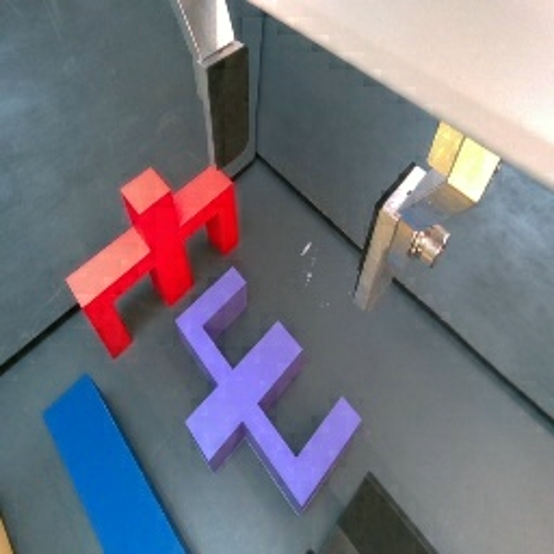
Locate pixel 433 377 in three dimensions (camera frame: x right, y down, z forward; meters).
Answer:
(0.149, 0.067, 0.307)

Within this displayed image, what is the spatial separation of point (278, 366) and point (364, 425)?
84mm

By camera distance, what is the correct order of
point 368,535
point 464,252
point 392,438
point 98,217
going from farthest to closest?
point 98,217 > point 464,252 > point 392,438 > point 368,535

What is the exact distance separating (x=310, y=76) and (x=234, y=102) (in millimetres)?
295

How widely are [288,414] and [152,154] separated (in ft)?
0.821

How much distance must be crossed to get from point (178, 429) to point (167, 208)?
140mm

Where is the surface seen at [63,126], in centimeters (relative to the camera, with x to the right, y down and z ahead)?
(-19.8, -11.0, 32.2)

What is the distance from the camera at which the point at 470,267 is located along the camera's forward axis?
0.313 m

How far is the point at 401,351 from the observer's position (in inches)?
12.56

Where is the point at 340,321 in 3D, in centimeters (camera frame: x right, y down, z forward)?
(6.9, 3.1, 33.5)

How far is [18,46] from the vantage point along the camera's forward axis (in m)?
0.300

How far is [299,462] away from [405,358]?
0.439ft

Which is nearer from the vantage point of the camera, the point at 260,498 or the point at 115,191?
the point at 260,498

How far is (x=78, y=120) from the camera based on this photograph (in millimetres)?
328

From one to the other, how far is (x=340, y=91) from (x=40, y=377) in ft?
1.234

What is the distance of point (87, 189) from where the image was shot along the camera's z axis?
13.24 inches

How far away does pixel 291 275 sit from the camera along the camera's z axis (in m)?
0.360

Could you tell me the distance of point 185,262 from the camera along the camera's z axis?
1.081 feet

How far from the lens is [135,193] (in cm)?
27.3

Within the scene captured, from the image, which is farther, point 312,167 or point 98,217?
point 312,167

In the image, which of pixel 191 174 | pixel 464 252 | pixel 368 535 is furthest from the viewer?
pixel 191 174

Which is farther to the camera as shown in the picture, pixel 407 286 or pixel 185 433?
pixel 407 286

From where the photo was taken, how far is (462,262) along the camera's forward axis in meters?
0.317
